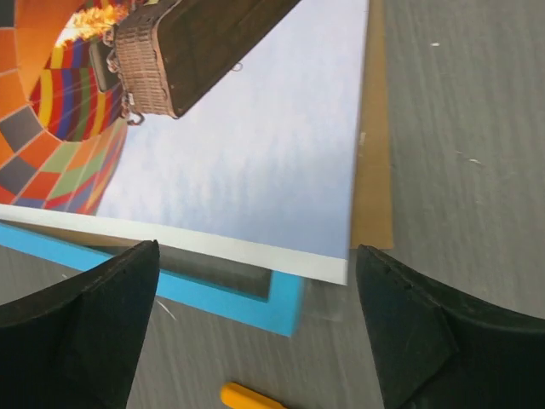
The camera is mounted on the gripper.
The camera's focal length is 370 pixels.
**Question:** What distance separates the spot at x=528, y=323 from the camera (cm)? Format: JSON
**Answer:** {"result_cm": 7.5}

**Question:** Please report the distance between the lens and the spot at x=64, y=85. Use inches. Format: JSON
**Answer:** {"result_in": 13.0}

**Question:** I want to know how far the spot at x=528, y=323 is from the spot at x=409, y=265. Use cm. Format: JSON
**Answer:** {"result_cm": 18.5}

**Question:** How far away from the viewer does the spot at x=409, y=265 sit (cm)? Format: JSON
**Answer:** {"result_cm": 25.4}

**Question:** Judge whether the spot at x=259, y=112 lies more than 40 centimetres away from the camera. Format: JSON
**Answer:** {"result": false}

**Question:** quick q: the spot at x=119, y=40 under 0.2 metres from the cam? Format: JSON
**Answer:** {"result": false}

